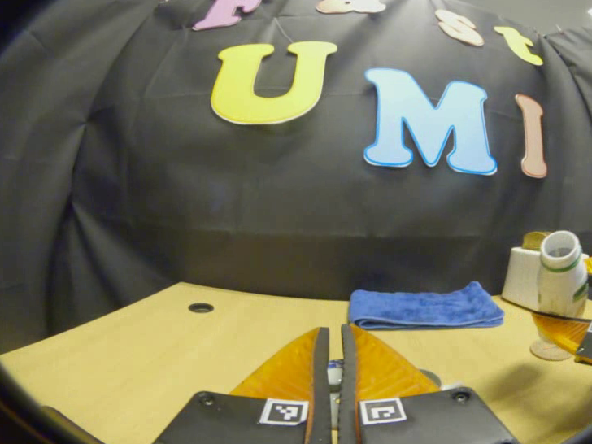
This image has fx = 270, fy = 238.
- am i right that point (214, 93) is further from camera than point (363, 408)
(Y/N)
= Y
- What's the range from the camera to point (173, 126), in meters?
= 0.608
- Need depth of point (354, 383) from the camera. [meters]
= 0.078
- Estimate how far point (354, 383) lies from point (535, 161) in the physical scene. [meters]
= 0.897
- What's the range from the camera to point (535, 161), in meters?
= 0.531
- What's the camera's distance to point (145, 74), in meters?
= 0.602
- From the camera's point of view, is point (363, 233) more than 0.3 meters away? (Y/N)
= Y
